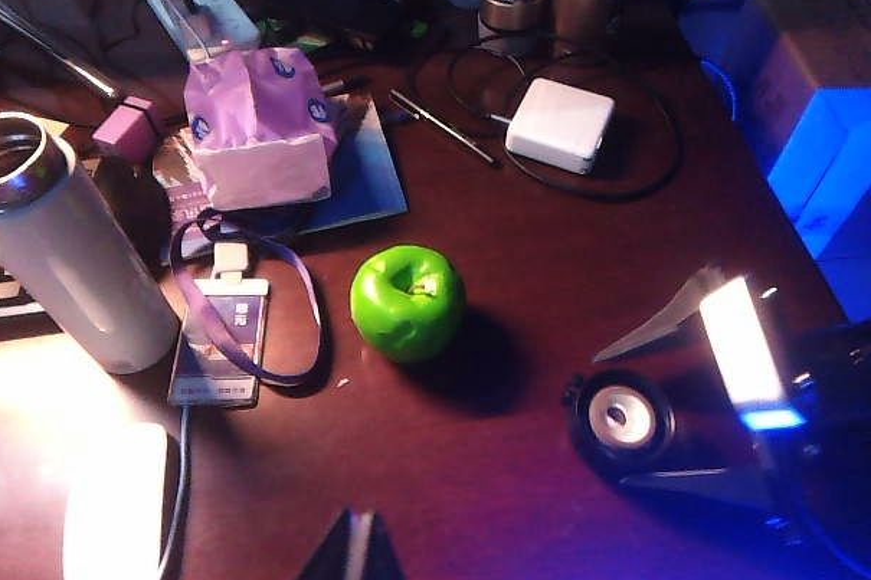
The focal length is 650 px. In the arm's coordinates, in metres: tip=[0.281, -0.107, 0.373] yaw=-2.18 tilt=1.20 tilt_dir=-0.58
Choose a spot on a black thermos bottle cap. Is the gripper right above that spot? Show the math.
Black thermos bottle cap: pixel (622, 418)
Going straight down, the gripper lands: below the image
Error right in the image ≈ 0.111 m
Error up in the image ≈ 0.158 m
Image right, in the arm's axes = (cos(yaw), sin(yaw)) = (cos(-2.18), sin(-2.18)) = (-0.572, -0.820)
Image up, in the arm's axes = (-sin(yaw), cos(yaw)) = (0.820, -0.572)
Move = error right × image right + error up × image up = 0.111 × (-0.572, -0.820) + 0.158 × (0.820, -0.572) = (0.066, -0.181) m
New position = tip + move = (0.281, -0.107) + (0.066, -0.181) = (0.347, -0.288) m
Distance to move = √(0.066² + (-0.181)²) = 0.193 m
Lined up (within 0.02 m)? 0.193 ≥ 0.02, so no
